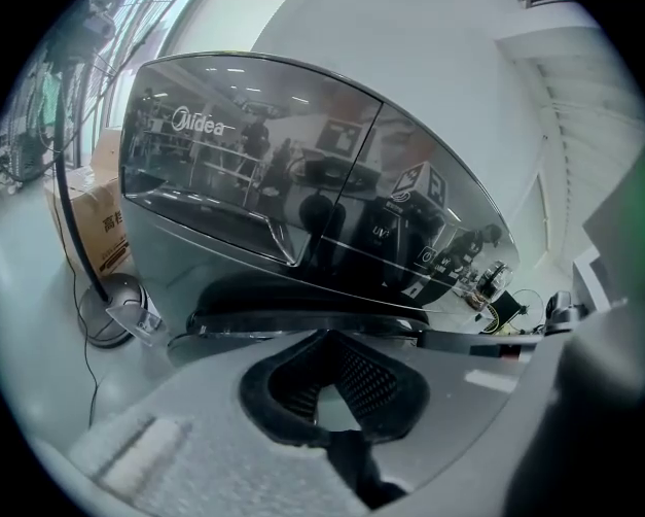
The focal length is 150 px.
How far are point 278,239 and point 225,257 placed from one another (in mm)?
49

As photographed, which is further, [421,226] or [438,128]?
[421,226]

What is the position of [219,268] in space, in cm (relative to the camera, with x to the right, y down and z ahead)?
(-8.7, 0.8, 11.7)

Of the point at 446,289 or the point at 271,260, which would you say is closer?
the point at 271,260

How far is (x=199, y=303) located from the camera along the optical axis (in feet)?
0.488

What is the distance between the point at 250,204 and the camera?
0.088 meters

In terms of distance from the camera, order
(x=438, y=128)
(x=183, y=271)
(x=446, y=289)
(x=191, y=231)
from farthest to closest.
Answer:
(x=446, y=289), (x=183, y=271), (x=191, y=231), (x=438, y=128)

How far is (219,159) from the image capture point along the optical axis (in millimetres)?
72

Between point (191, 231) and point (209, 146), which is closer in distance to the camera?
point (209, 146)

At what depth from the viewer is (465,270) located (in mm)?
128

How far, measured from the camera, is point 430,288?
13.6 centimetres

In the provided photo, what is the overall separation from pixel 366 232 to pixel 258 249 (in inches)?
2.98

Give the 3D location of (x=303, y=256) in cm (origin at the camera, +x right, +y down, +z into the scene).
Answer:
(-1.3, -0.1, 10.9)

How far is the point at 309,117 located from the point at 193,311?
233 mm

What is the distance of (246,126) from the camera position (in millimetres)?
63

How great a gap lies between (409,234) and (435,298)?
0.326 ft

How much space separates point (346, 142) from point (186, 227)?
12.4 cm

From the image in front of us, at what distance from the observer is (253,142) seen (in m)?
0.069

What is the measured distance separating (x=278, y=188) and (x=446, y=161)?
108mm

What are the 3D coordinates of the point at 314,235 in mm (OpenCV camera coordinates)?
(-5, -15, 100)

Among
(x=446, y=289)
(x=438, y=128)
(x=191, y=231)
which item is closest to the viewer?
(x=438, y=128)

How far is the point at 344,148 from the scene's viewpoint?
0.072 m

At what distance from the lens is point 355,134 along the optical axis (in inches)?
2.68
